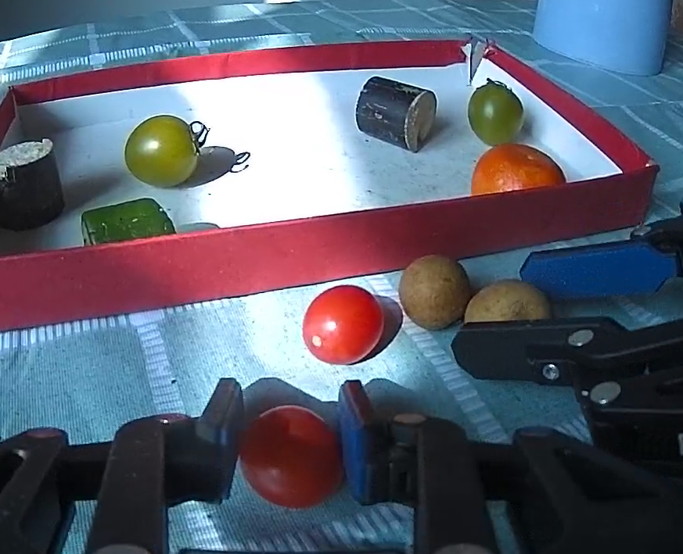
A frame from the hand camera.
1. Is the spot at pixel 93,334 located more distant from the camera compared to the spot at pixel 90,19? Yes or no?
No
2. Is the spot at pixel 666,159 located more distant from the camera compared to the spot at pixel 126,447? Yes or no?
Yes
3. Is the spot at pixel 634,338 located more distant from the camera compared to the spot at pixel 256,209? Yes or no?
No
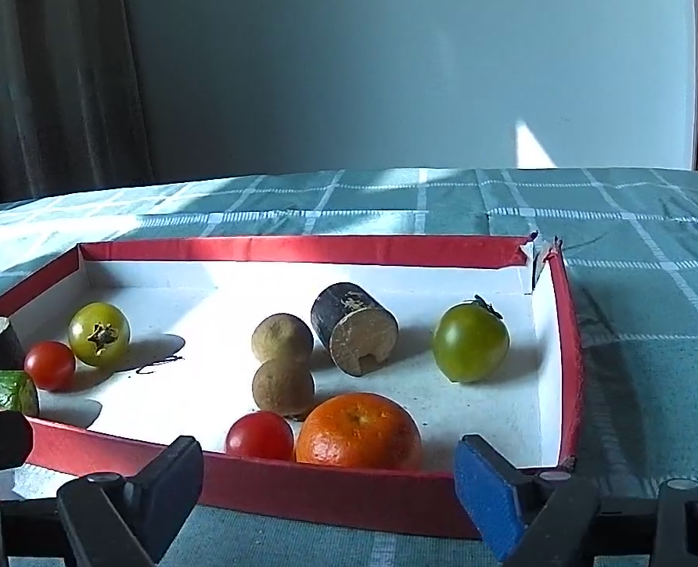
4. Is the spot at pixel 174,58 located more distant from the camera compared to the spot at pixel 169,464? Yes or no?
Yes
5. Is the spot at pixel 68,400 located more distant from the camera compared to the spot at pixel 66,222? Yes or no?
No
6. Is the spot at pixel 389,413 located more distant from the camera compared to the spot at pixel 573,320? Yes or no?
No
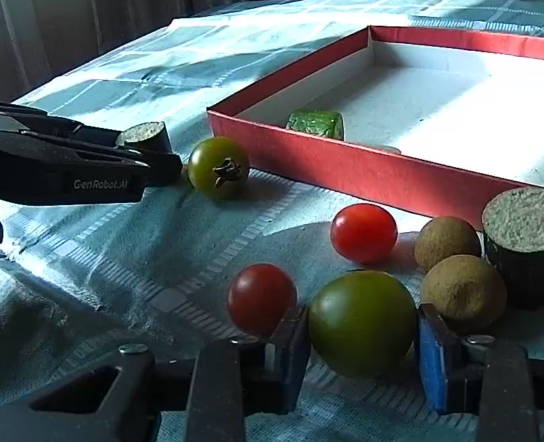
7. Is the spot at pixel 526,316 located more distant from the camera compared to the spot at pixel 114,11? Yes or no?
No
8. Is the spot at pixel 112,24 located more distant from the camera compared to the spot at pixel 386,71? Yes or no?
Yes
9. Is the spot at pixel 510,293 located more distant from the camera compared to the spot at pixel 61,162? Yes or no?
No
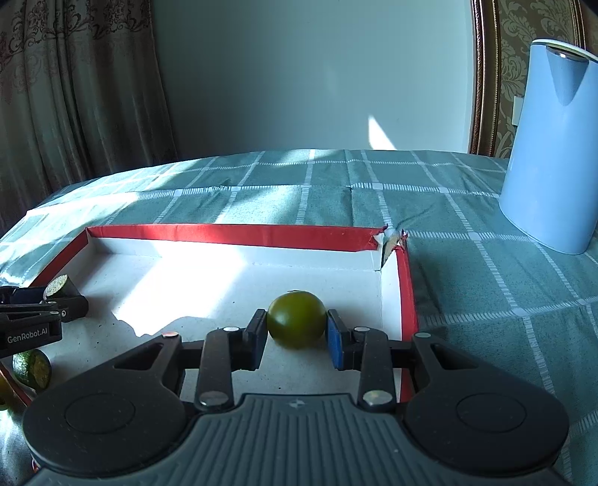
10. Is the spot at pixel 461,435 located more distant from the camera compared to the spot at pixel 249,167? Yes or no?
No
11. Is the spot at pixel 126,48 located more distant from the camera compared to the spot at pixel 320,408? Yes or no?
Yes
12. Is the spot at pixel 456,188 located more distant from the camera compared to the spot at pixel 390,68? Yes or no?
No
